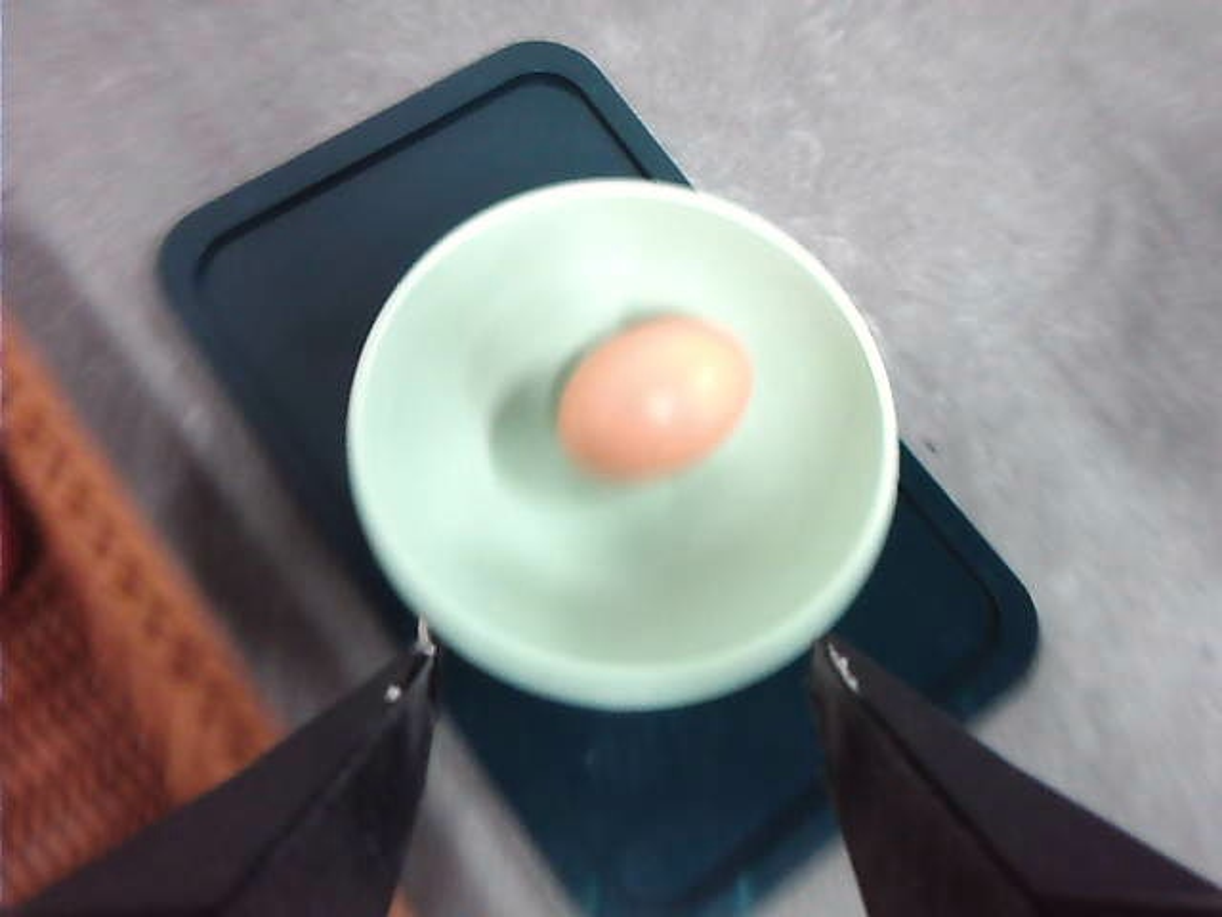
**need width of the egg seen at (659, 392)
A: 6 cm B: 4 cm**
A

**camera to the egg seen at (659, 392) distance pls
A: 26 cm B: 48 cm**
A

